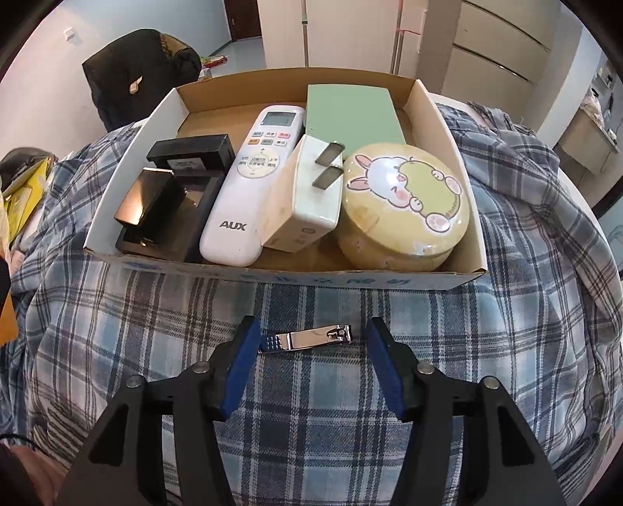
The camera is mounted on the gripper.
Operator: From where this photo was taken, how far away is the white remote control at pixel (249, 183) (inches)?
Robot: 5.6 inches
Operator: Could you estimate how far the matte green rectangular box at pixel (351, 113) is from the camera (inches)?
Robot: 5.9 inches
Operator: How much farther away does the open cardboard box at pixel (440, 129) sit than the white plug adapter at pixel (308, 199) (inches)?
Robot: 1.5 inches
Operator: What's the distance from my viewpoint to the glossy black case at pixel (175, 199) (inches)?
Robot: 5.3 inches
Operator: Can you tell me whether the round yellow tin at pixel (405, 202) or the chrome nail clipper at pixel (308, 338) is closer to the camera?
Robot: the round yellow tin
